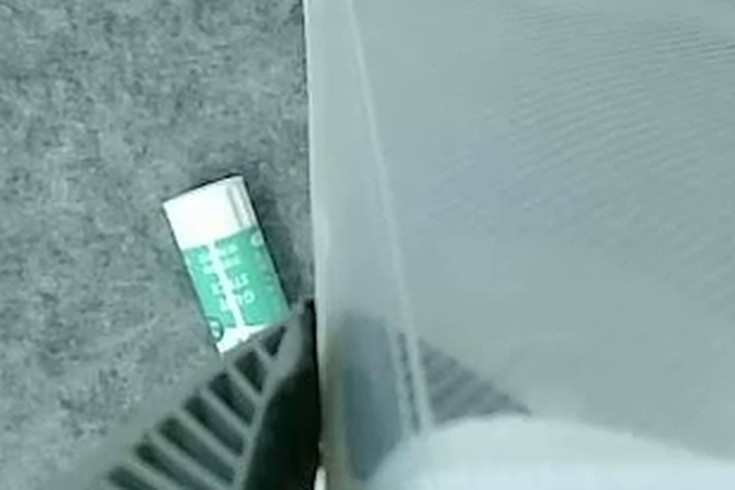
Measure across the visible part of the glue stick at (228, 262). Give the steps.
Actual size ~ 1.9 cm
Endpoints: (190, 277), (266, 248)
Size in pixels = sqrt((266 - 190)**2 + (277 - 248)**2) = 81 px
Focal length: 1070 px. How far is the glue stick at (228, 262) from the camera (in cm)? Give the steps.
Distance = focal length * actual size / size in pixels = 1070 * 1.9 / 81 = 25.1 cm
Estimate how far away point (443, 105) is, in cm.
24.7
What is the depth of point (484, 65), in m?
0.250
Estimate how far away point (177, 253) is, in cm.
25.9
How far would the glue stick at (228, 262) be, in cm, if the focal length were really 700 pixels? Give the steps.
Distance = focal length * actual size / size in pixels = 700 * 1.9 / 81 = 16.4 cm
